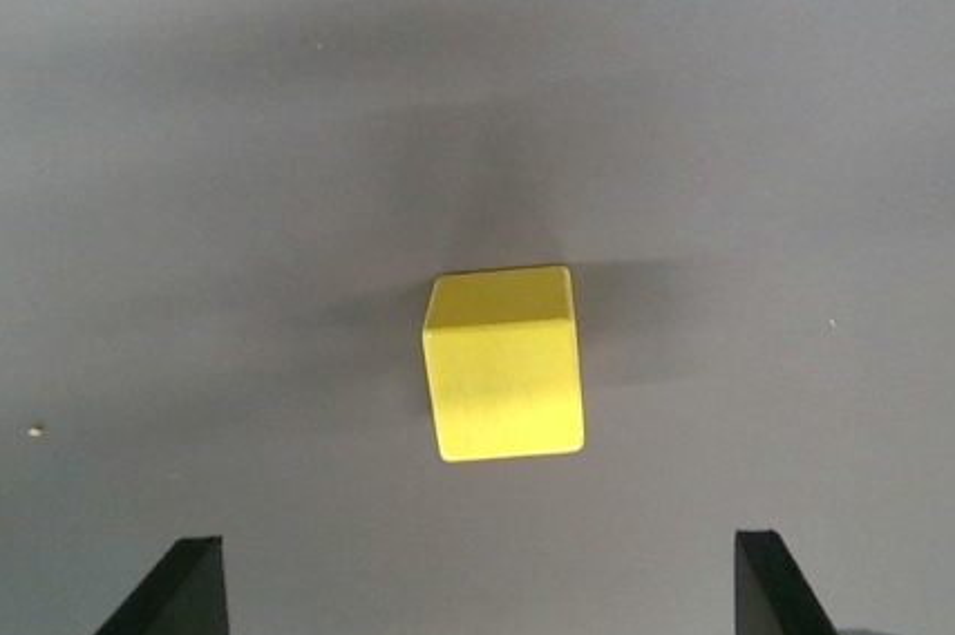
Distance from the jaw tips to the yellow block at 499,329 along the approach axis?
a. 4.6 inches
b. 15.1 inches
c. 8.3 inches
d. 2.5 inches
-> a.
